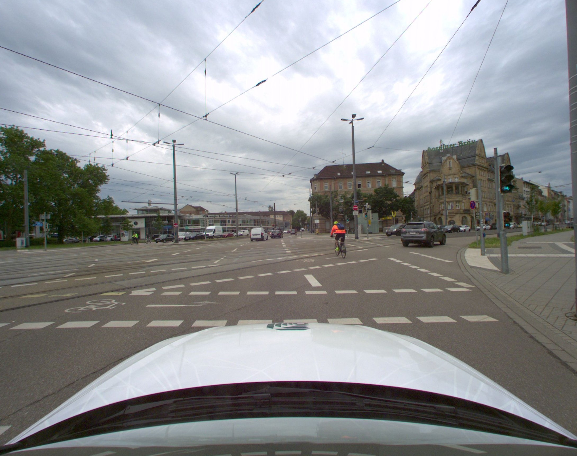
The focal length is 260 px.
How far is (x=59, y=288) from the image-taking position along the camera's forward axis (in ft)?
22.0

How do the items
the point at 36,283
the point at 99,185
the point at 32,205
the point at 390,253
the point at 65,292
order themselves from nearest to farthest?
the point at 65,292 < the point at 36,283 < the point at 390,253 < the point at 32,205 < the point at 99,185

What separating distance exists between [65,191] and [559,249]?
6234 cm

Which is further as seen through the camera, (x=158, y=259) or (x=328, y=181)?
(x=328, y=181)

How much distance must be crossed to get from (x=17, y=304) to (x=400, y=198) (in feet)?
223

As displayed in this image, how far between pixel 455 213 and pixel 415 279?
70.9 meters

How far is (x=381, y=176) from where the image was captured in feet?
231

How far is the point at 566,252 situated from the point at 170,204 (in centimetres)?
3694

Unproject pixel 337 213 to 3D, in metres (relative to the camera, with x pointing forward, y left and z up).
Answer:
(71.94, -13.72, 4.13)

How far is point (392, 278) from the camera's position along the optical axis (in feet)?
24.1

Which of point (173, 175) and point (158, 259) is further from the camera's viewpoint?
point (173, 175)

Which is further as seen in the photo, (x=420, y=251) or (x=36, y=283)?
(x=420, y=251)

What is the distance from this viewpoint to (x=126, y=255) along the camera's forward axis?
55.4ft

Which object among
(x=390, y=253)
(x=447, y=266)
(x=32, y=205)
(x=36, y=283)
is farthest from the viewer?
(x=32, y=205)

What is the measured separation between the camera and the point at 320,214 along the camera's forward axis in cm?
6541

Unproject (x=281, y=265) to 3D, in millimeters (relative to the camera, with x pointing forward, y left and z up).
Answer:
(9884, 268, -1407)

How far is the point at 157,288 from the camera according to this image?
6299 millimetres

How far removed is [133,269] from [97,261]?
614cm

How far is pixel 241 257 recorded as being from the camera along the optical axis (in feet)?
43.2

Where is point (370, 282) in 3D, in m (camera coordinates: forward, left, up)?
(6.95, -2.21, -1.44)

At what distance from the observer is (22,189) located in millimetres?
39254

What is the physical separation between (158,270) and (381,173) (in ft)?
229

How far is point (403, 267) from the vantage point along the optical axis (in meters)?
9.08
